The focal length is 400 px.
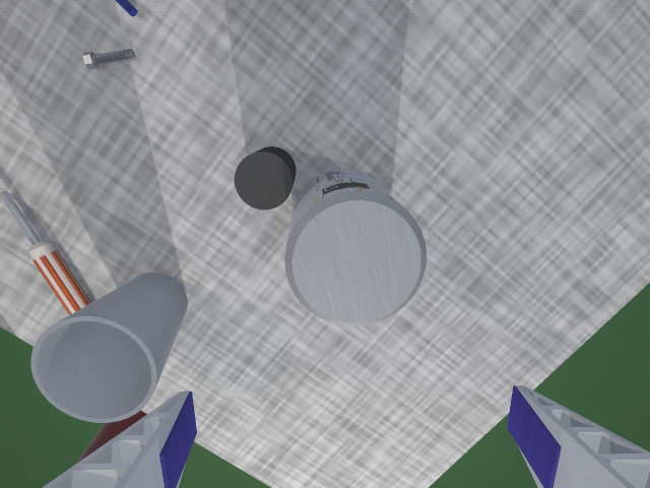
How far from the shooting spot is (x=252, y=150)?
295 mm

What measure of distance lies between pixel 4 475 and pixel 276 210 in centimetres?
148.6

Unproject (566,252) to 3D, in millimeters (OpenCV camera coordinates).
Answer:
(194, 7, 326)

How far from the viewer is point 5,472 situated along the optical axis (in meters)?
1.214

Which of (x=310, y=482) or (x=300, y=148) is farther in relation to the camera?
(x=310, y=482)

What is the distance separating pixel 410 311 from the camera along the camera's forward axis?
0.336 meters

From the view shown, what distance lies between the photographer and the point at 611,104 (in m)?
0.294

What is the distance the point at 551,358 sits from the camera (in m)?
0.353

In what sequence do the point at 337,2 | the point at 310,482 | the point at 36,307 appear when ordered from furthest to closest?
the point at 310,482, the point at 36,307, the point at 337,2

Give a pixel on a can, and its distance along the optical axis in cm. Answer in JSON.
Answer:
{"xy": [352, 250], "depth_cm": 20.4}

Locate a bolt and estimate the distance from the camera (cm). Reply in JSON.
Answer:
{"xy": [106, 57], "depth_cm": 26.8}

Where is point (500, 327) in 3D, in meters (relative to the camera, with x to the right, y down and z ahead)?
(0.149, 0.071, 0.343)

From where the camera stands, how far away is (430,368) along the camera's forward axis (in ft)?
1.155

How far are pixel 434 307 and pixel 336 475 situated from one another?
189 millimetres

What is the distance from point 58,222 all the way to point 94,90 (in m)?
0.102

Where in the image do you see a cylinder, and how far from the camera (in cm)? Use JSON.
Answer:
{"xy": [265, 178], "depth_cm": 24.2}

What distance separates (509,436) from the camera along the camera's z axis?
4.062ft

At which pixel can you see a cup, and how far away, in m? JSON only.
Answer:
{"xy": [106, 356], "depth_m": 0.282}

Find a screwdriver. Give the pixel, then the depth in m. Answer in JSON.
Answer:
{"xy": [50, 263], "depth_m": 0.299}

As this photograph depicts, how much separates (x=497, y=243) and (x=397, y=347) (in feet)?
0.388

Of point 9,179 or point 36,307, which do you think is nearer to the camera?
point 9,179

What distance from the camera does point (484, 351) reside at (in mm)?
349
